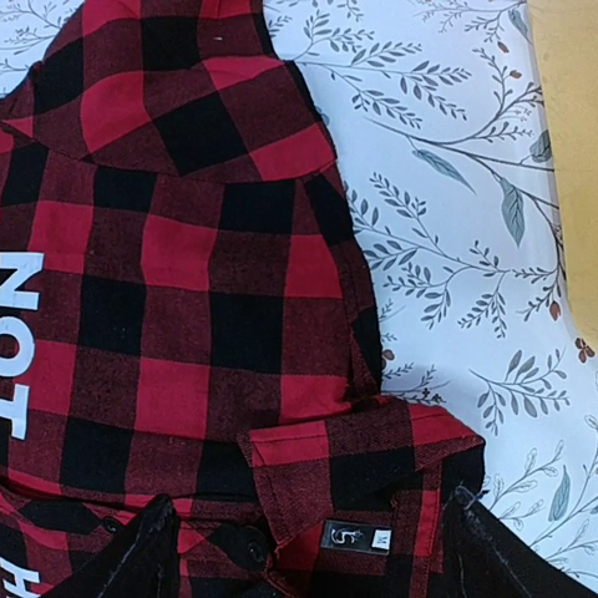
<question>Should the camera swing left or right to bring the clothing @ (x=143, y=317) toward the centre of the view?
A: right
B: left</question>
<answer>B</answer>
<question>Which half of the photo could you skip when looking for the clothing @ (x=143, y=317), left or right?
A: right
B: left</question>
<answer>A</answer>
